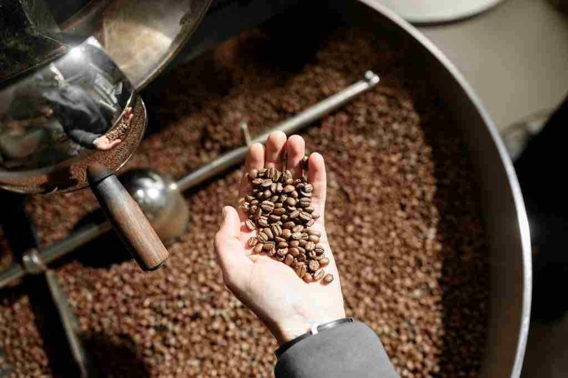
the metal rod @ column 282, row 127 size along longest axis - 273 millimeters.
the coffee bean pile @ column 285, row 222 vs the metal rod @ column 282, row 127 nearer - The coffee bean pile.
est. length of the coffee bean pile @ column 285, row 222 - 120 millimeters.
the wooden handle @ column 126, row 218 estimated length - 94 millimeters.
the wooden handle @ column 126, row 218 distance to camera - 540 millimeters.
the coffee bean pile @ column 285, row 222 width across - 71 millimeters.
